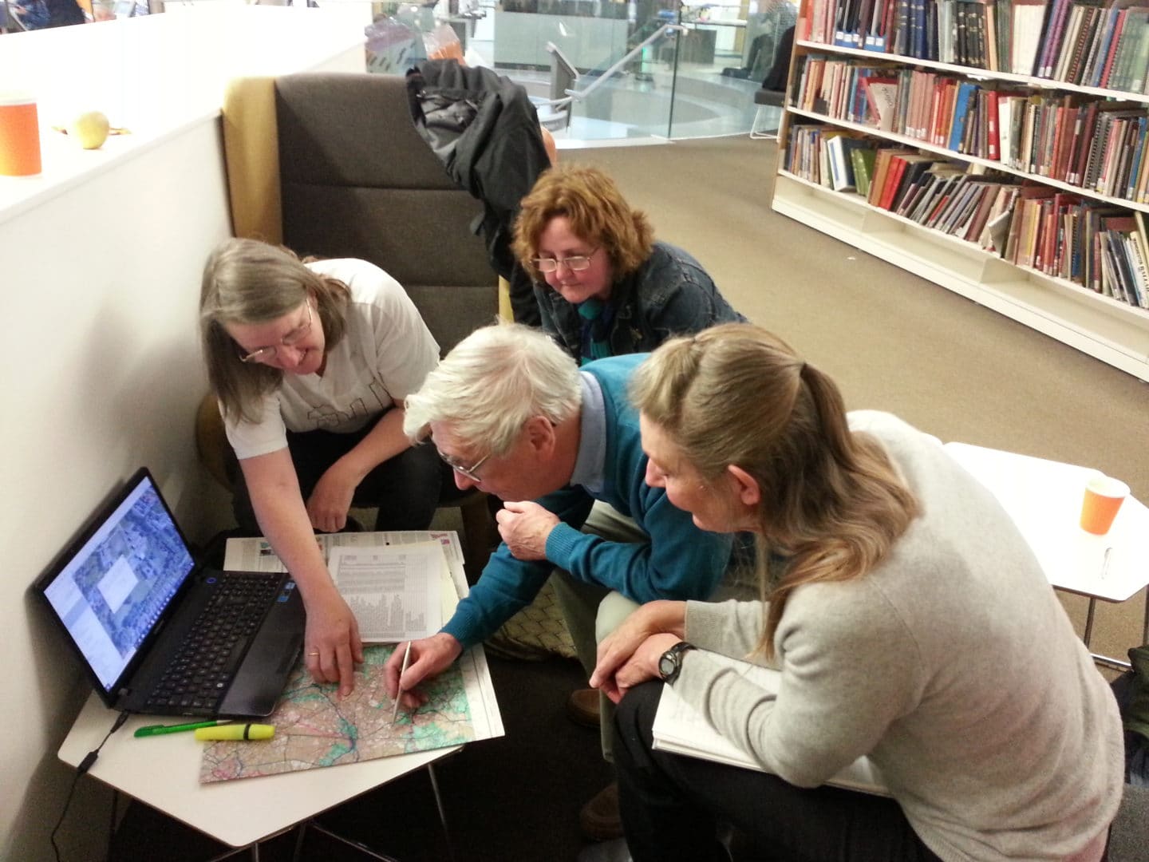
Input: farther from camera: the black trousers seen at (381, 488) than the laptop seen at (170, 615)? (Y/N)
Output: Y
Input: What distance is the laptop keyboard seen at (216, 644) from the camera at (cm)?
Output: 208.6
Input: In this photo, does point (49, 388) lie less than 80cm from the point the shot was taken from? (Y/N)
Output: N
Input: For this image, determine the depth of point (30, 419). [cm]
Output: 189.6
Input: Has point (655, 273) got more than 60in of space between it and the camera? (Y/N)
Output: Y
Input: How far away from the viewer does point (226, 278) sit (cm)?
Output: 217.5
